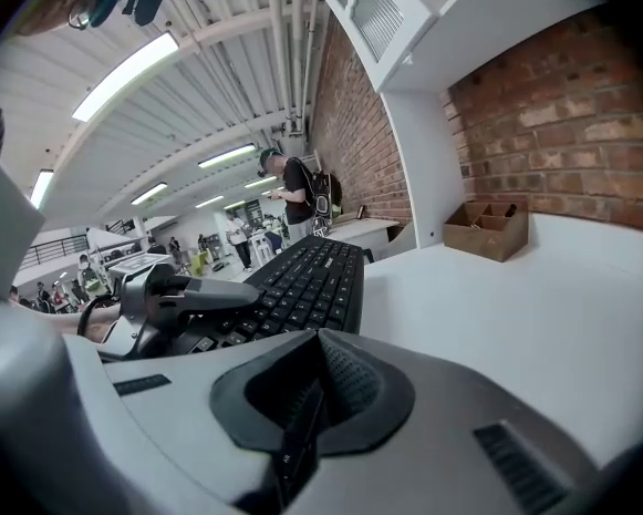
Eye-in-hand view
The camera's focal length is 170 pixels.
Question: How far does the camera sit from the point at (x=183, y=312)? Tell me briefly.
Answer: Looks like 13.7 centimetres.

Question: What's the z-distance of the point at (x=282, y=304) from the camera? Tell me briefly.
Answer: Somewhere near 18.8 centimetres.

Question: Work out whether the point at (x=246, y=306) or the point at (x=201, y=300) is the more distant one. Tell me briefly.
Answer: Looks like the point at (x=246, y=306).

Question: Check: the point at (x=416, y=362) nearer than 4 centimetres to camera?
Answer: Nope

